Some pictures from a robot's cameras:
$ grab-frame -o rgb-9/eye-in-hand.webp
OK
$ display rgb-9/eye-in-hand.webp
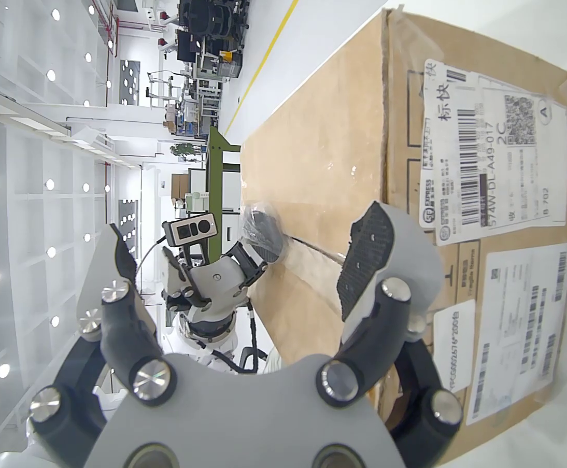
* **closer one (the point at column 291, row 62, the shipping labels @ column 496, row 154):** shipping labels @ column 496, row 154
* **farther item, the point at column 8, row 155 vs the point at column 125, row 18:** point at column 125, row 18
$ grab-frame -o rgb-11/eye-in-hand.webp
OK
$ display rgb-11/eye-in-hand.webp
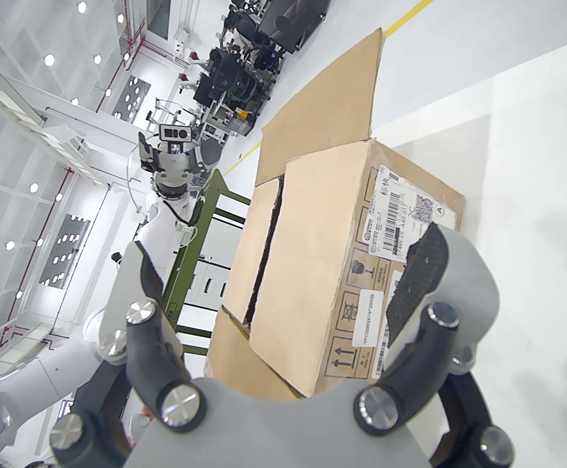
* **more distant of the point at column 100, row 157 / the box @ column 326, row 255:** point at column 100, row 157
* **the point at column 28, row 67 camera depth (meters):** 3.7
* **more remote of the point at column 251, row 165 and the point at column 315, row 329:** point at column 251, row 165
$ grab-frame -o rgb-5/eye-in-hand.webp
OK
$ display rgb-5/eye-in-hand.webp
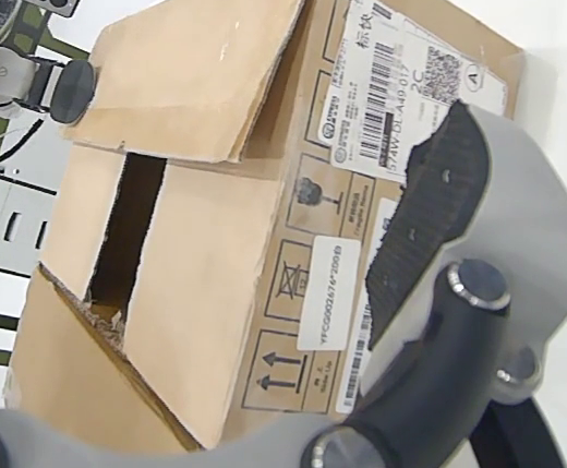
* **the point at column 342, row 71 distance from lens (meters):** 0.2
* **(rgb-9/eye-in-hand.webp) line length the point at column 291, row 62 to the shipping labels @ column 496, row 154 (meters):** 2.2
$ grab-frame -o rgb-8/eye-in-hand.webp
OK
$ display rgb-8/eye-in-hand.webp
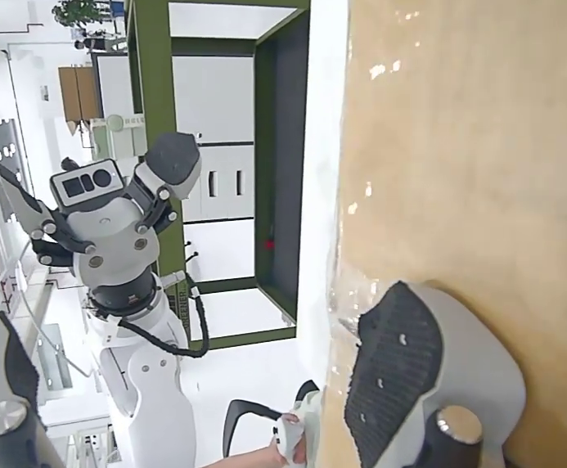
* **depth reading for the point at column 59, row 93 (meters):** 1.3
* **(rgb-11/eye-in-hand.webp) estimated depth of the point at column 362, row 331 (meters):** 0.2
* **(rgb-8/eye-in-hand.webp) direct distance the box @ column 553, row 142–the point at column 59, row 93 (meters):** 1.6
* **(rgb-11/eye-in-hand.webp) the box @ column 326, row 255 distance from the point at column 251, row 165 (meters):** 3.1
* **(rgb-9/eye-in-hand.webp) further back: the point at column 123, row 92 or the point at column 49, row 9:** point at column 123, row 92
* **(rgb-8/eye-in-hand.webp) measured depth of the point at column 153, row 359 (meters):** 0.4
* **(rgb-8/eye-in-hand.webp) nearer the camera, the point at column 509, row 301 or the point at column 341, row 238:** point at column 509, row 301
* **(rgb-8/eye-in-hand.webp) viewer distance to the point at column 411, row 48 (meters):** 0.1
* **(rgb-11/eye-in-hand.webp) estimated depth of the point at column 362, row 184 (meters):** 0.2
